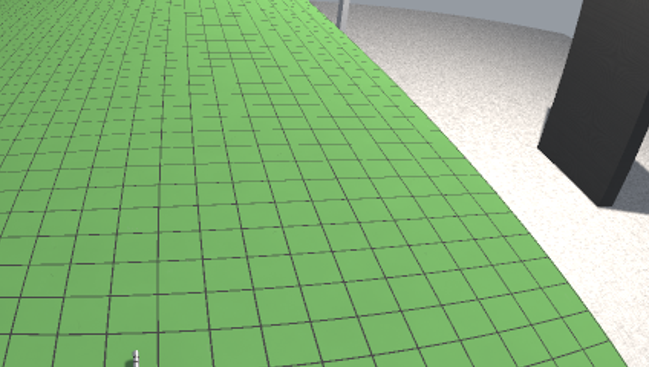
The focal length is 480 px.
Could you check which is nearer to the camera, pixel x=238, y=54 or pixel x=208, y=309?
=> The closer one is pixel x=208, y=309.
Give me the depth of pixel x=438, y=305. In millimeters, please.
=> 315 mm.
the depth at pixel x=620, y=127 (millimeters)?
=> 1793 mm, roughly.
